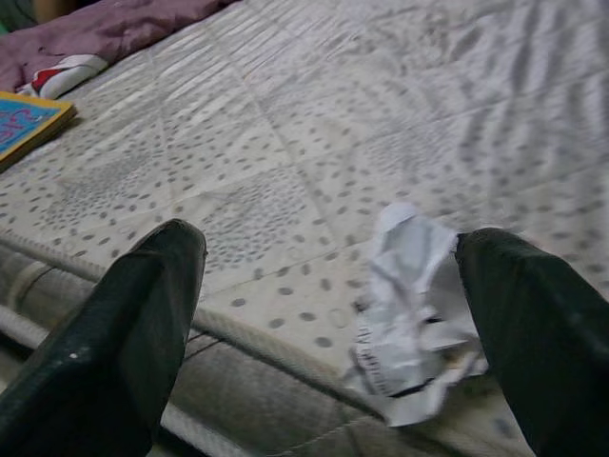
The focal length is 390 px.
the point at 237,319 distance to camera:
0.211 m
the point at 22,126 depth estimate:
0.438 m
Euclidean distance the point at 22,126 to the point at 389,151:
0.412 m
